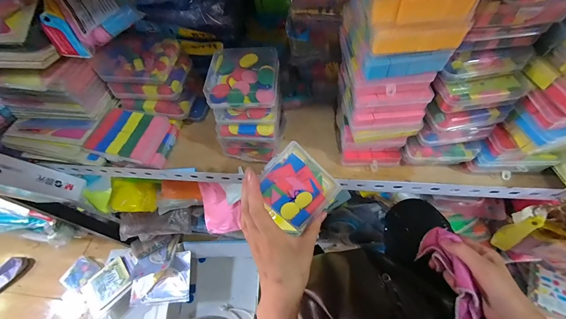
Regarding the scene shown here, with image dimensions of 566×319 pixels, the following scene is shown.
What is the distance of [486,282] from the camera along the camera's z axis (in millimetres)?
336

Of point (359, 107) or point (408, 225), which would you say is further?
point (408, 225)

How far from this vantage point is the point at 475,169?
35.9 centimetres

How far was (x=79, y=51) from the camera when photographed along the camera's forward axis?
349mm

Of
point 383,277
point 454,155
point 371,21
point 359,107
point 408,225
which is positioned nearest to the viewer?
point 371,21

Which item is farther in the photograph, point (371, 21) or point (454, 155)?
point (454, 155)

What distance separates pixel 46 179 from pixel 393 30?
1.748ft

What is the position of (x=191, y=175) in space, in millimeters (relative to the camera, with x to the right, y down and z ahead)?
(-141, 24, 392)

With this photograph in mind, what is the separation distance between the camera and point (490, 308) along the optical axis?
33.2cm

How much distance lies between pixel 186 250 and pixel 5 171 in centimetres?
52.4

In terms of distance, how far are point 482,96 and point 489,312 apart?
285 mm

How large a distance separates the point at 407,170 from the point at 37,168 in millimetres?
571

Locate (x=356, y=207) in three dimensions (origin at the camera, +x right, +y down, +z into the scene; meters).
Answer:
(0.170, 0.111, 0.591)

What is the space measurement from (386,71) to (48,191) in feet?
1.75

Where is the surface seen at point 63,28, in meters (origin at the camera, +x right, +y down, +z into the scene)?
(-0.300, -0.178, 0.349)

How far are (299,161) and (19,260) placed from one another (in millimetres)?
1174

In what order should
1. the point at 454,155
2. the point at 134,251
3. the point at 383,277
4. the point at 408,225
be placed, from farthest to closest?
the point at 134,251 → the point at 408,225 → the point at 383,277 → the point at 454,155

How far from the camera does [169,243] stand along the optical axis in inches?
33.17

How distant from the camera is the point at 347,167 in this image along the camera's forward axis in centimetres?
39.4

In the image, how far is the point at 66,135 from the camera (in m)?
0.41

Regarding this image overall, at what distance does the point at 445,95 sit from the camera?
0.28m

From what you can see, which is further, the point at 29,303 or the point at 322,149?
the point at 29,303

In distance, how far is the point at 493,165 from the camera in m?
0.34
